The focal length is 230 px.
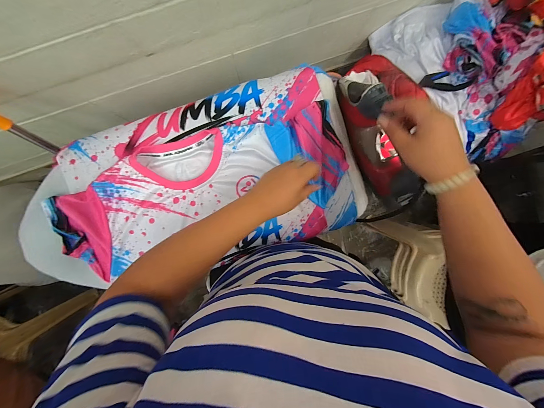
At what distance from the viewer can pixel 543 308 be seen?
0.25m

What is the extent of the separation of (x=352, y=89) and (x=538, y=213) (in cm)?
149.6

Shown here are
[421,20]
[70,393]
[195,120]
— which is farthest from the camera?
[421,20]

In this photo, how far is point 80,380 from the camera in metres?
0.18

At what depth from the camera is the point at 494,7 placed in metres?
0.59

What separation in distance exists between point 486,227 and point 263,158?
350 mm

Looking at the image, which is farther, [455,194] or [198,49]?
[198,49]

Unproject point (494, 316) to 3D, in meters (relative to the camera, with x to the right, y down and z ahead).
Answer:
(0.255, 0.128, 0.264)

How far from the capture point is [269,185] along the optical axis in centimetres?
34.3

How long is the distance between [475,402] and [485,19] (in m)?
0.84

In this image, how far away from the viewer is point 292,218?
48.9 cm

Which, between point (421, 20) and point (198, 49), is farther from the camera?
point (421, 20)

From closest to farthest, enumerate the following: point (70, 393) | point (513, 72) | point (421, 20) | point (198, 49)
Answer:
point (70, 393) < point (198, 49) < point (513, 72) < point (421, 20)

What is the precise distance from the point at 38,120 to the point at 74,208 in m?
0.37

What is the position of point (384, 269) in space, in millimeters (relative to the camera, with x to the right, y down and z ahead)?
(605, 353, 1242)

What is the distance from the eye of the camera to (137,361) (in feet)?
0.65

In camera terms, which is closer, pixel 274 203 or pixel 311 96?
pixel 274 203

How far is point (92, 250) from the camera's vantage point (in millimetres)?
473

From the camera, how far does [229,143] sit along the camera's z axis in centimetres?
44.5

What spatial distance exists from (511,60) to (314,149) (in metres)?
0.61

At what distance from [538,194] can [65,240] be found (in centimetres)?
192.5

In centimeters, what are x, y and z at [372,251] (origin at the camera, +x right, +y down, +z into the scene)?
(54.2, 25.5, 124.5)

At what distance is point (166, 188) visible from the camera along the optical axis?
1.515 ft
